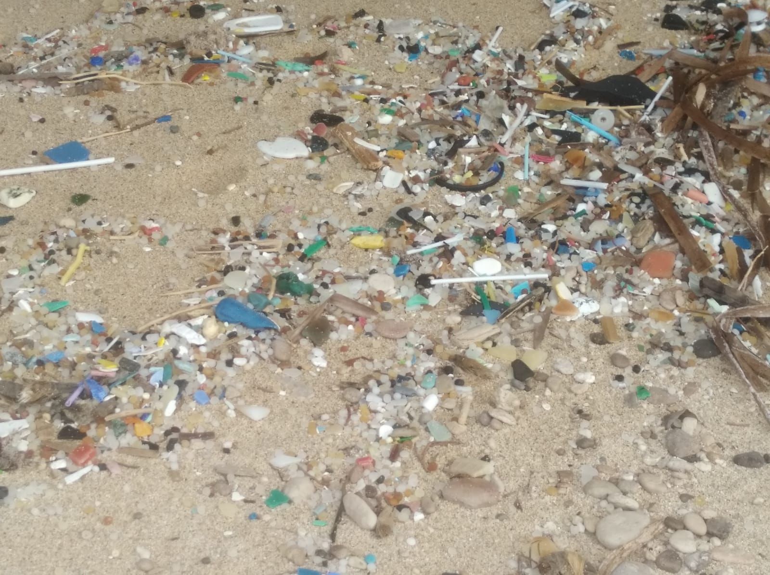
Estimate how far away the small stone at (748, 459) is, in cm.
192.4
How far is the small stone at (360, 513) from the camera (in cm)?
180.9
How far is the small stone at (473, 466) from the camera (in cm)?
189.9
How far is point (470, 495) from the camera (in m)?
1.850
